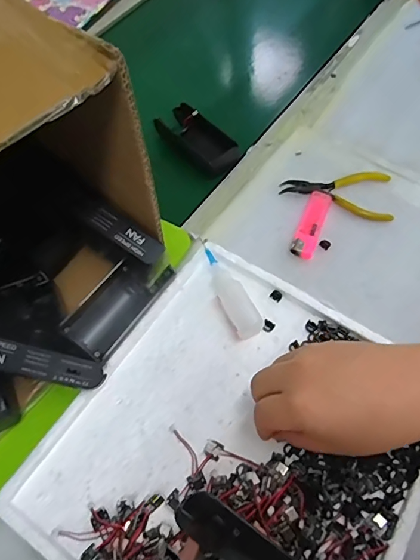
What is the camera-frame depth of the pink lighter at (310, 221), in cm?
44.6
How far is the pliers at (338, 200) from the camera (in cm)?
47.2
